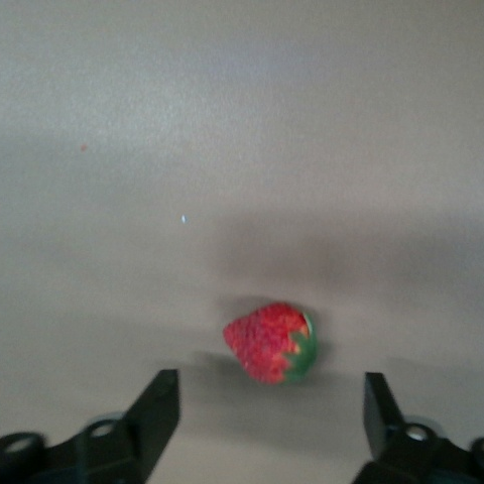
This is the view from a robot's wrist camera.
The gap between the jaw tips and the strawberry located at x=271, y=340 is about 0.025 m.
